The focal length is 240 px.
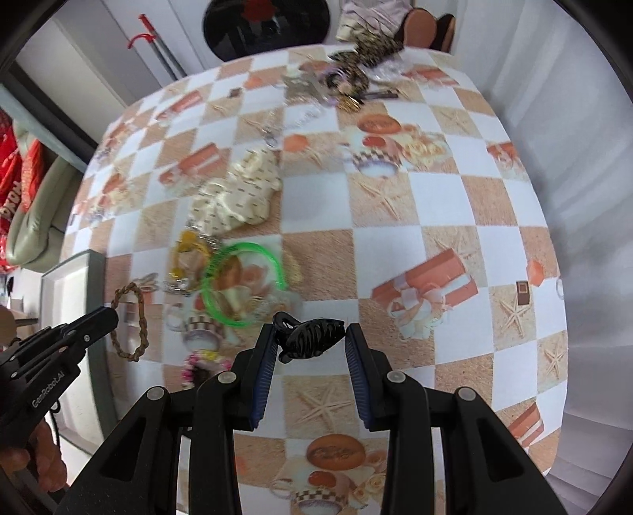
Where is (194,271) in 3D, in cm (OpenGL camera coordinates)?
(-11.8, 0.0, -23.0)

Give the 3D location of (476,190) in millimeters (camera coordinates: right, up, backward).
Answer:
(185, 89, -214)

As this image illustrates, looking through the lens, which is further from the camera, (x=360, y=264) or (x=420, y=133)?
(x=420, y=133)

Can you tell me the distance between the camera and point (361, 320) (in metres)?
0.20

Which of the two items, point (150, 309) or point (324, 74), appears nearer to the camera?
point (150, 309)

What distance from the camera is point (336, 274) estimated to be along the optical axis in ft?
0.69

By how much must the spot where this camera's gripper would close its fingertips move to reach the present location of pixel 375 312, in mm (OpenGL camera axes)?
(54, 1, -70)

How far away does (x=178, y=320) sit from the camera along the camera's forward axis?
21.9 centimetres

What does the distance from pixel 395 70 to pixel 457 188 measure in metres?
0.22

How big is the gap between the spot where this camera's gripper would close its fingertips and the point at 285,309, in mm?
83

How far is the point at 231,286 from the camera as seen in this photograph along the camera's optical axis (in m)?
0.22

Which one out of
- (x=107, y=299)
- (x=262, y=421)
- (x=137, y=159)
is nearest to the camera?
(x=262, y=421)

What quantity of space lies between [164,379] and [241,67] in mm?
492

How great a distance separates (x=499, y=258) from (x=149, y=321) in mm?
378

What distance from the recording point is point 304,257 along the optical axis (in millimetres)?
219

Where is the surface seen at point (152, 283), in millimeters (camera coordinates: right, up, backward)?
(-178, -14, -234)

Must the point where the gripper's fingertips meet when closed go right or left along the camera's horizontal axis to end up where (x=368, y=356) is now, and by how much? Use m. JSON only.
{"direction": "right", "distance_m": 0.020}

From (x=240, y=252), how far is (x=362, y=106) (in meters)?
0.24

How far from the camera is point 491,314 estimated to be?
0.599ft

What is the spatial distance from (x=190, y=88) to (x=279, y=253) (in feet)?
1.29

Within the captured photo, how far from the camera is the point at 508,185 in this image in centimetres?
21.0

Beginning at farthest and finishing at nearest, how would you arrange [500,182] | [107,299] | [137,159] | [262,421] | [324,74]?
[137,159]
[324,74]
[107,299]
[500,182]
[262,421]

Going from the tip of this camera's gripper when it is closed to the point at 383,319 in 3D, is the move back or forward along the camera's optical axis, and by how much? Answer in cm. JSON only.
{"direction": "forward", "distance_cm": 6.8}

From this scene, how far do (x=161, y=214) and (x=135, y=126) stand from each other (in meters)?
0.28

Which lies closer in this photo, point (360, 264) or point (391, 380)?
point (391, 380)

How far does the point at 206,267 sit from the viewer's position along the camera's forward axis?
218 mm

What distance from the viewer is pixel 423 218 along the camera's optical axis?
21.4cm
